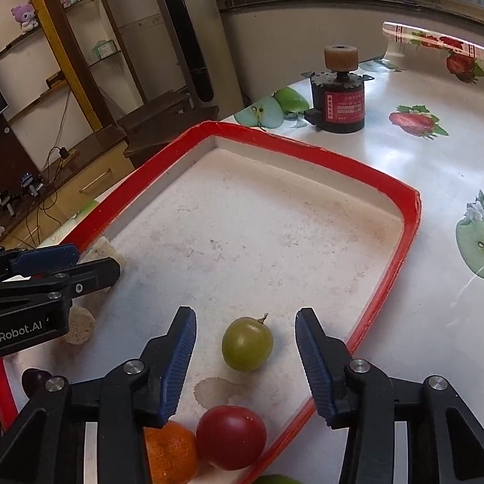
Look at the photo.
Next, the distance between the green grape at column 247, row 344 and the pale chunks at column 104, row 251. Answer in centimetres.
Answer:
I get 11.8 cm.
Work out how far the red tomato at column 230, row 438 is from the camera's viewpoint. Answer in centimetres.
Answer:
The red tomato at column 230, row 438 sits about 9.5 cm away.
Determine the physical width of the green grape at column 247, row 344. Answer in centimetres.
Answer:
Looks like 2.7 cm.
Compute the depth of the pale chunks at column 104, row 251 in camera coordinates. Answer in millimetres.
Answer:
Its depth is about 175 mm.
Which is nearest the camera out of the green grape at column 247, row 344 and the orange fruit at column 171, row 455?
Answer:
the orange fruit
